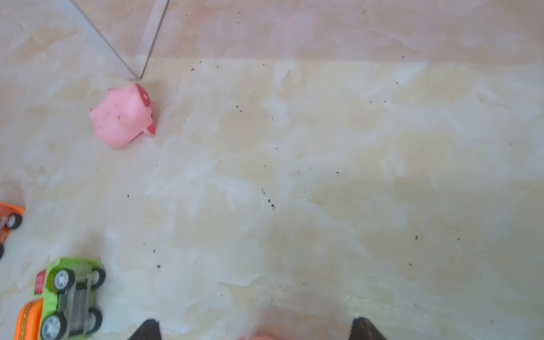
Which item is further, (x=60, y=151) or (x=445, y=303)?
(x=60, y=151)

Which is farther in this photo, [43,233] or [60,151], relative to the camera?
[60,151]

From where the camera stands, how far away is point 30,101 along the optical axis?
0.236 metres

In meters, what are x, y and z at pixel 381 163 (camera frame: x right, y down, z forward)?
(0.063, -0.003, 0.173)

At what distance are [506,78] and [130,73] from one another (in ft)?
0.815

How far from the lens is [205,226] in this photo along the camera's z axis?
0.176m

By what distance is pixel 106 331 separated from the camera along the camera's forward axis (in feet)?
0.540

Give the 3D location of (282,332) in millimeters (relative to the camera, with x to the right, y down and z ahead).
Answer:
(5, 80, 152)

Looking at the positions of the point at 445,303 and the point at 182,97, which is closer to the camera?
the point at 445,303

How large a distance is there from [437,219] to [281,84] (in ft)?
0.401

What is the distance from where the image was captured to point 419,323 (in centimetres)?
14.5

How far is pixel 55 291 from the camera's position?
148 millimetres

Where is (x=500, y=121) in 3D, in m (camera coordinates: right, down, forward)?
(0.128, -0.026, 0.171)

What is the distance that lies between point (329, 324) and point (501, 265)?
8.8 cm

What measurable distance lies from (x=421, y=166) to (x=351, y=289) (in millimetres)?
76

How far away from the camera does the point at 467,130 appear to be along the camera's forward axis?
0.563 feet

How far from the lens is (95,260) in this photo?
0.179m

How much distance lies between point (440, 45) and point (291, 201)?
0.134m

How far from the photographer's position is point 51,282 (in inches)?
5.93

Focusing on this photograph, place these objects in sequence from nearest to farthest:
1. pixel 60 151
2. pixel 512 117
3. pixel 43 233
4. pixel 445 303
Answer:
pixel 445 303 → pixel 512 117 → pixel 43 233 → pixel 60 151

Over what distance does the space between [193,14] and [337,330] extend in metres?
0.239

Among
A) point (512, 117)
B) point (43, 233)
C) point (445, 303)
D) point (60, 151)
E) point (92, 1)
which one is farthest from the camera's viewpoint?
point (92, 1)

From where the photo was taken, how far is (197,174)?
189 millimetres
